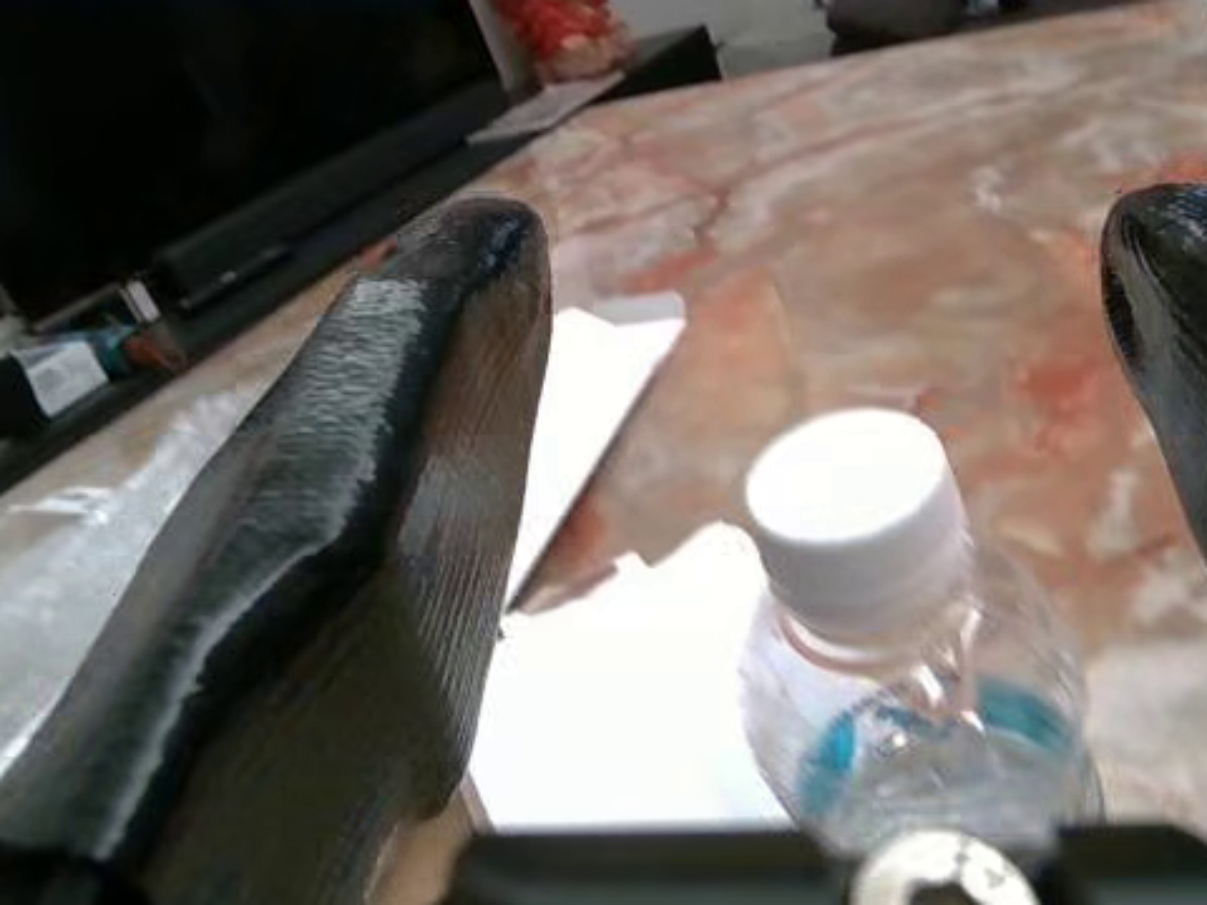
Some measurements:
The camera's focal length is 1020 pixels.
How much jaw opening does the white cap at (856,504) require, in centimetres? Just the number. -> 2.8
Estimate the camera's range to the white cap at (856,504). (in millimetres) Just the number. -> 135
